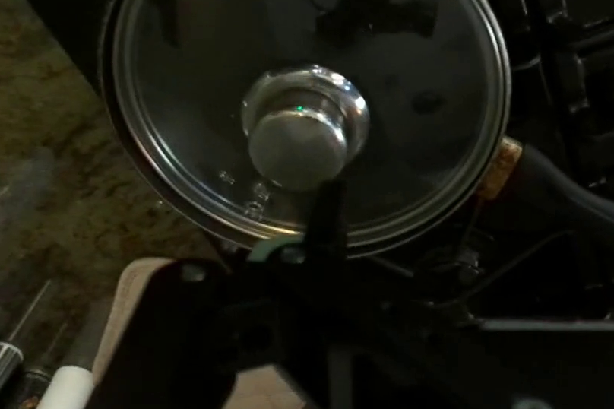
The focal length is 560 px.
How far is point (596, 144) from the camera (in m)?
0.37
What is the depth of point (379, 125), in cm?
27.9
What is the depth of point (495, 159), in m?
0.30
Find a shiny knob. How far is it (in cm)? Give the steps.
Pixel: (305, 110)
Edges: (297, 68), (316, 187)
Span in the image = sqrt((316 - 297)^2 + (187 - 68)^2) = 121 px
True span: about 5.6 cm
Depth = focal length * true span / span in the image = 560 * 5.6 / 121 = 25.9 cm
